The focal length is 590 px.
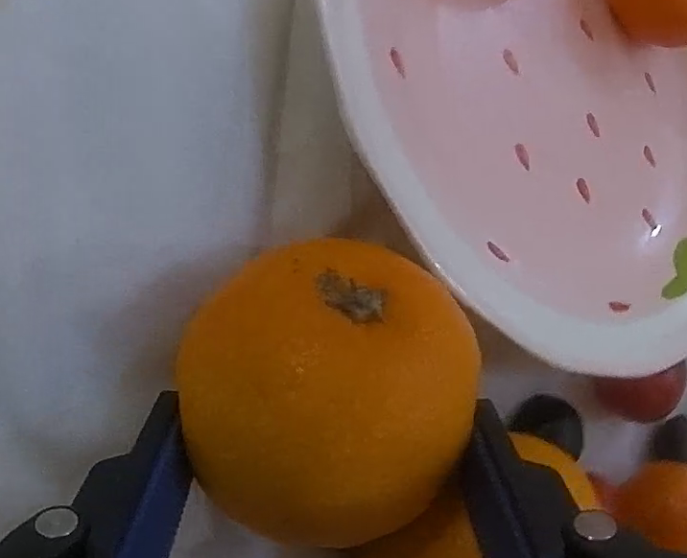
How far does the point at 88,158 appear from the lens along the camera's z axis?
116 millimetres

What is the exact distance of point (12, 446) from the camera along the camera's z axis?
111 millimetres

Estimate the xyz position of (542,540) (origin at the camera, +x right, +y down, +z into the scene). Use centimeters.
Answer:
(2.9, 3.7, 7.6)

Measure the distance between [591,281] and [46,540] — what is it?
16.4 centimetres

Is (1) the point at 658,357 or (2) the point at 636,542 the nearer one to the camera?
(2) the point at 636,542

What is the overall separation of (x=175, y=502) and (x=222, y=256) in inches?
2.26

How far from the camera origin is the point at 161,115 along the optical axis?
123mm

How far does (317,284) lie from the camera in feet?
0.335

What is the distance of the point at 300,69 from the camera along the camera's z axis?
0.138 meters

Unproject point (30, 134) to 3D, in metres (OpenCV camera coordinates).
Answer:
(-0.065, -0.030, 0.109)

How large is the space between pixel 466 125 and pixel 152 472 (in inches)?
5.04

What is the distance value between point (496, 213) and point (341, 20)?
73mm

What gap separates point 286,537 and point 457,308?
5.4 cm

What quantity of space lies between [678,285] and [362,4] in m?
0.139

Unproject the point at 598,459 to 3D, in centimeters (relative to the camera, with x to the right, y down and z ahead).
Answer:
(8.7, 6.2, 18.2)

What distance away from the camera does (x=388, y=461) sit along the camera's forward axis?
9.4cm

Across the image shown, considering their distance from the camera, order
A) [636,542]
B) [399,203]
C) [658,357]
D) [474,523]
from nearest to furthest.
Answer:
[636,542] → [474,523] → [399,203] → [658,357]

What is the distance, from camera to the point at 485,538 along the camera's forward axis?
0.092 m

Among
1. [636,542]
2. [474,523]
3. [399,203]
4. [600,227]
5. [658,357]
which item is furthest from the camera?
[600,227]

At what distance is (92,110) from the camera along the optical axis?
0.378 ft

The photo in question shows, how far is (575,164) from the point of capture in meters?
0.184

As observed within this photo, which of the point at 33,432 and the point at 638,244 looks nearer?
the point at 33,432

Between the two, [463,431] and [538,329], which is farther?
[538,329]
